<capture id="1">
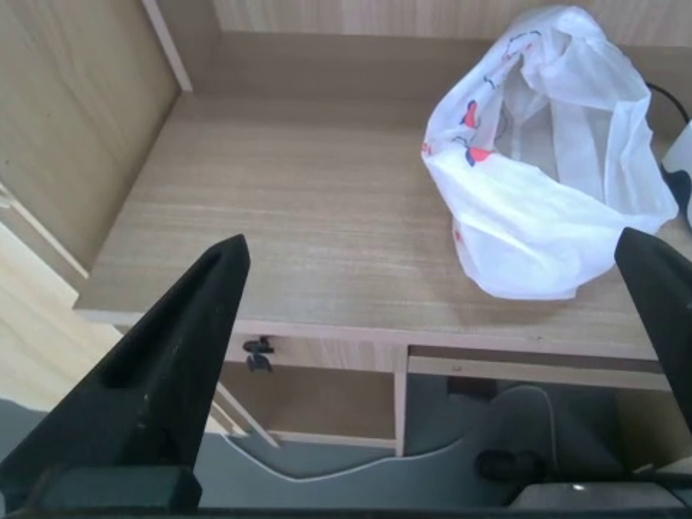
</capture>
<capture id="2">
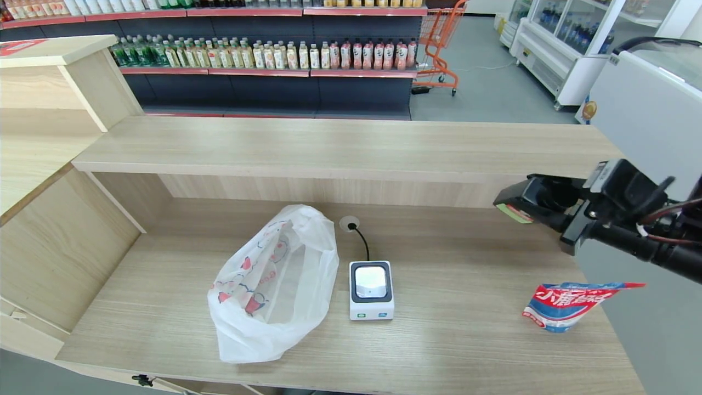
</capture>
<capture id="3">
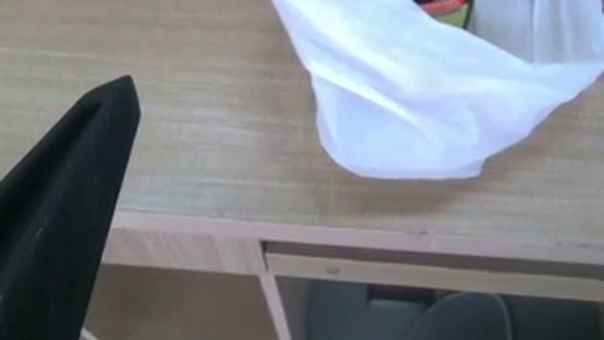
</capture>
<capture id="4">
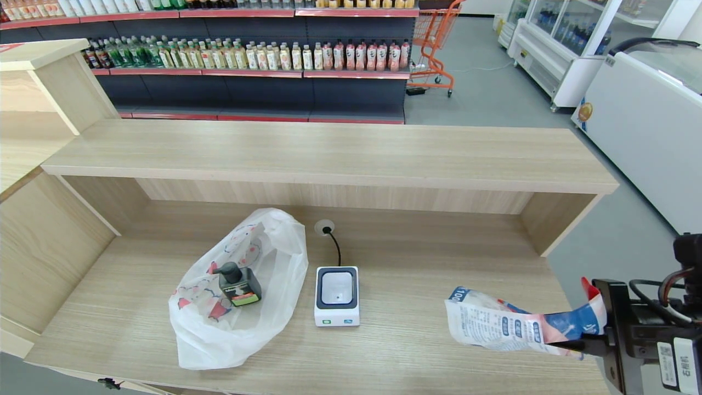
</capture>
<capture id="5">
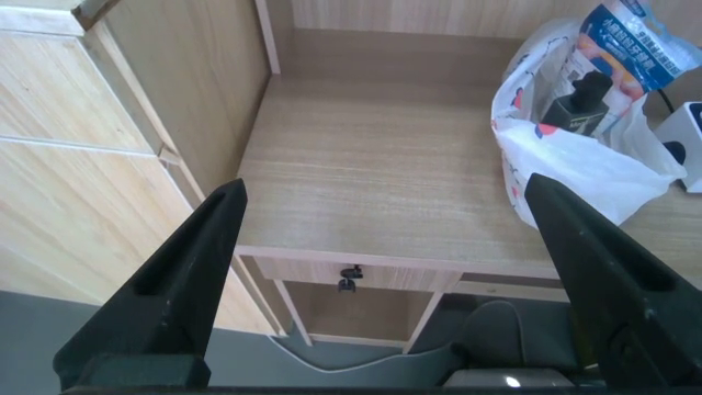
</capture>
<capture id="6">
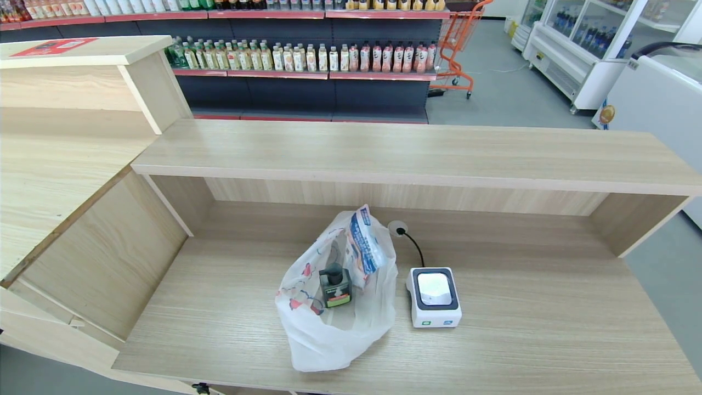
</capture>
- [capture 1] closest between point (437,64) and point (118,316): point (118,316)
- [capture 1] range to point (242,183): 53.4 cm
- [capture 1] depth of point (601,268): 41.1 cm
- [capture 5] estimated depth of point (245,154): 50.4 cm
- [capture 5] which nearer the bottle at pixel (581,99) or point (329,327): the bottle at pixel (581,99)
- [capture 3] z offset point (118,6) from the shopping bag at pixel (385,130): 13.8 cm
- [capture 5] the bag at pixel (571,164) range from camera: 37.6 cm
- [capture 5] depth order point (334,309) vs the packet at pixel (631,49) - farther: point (334,309)
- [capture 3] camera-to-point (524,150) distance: 44.7 cm
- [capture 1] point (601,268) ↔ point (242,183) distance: 37.6 cm
